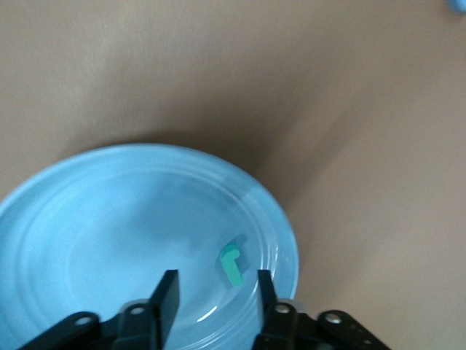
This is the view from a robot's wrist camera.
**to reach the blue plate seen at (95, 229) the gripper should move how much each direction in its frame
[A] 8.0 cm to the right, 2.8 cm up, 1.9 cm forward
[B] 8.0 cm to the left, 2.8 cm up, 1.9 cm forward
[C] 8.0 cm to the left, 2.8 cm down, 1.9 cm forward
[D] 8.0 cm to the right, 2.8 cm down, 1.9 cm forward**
B

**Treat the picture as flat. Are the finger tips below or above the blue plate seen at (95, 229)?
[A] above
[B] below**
B

